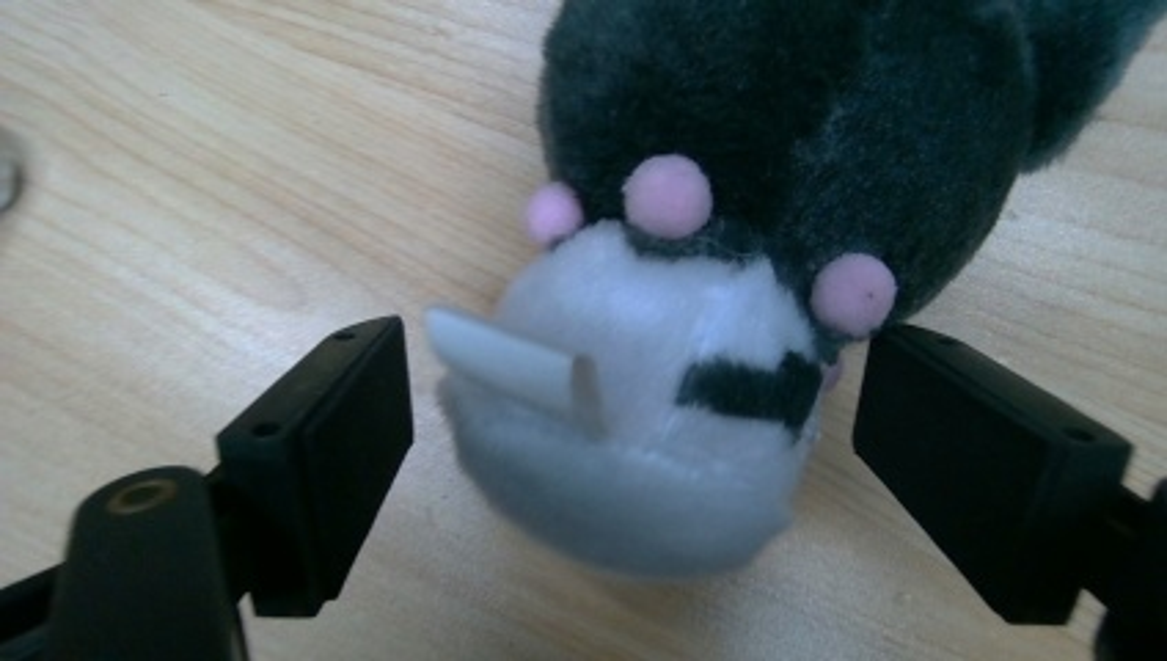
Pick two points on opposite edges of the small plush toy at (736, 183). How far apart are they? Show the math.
Actual size: about 5.3 cm
Opposite edges: (546, 41), (908, 312)
Size in the image = sqrt((908 - 546)^2 + (312 - 41)^2) = 452 px
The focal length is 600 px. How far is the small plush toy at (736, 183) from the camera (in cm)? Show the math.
Distance from the camera = focal length * actual size / size in the image = 600 * 5.3 / 452 = 7.0 cm
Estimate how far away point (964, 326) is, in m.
0.116
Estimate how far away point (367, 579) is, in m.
0.125
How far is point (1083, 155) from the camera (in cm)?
11.4
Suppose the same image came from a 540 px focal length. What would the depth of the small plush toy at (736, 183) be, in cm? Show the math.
Distance from the camera = focal length * actual size / size in the image = 540 * 5.3 / 452 = 6.3 cm
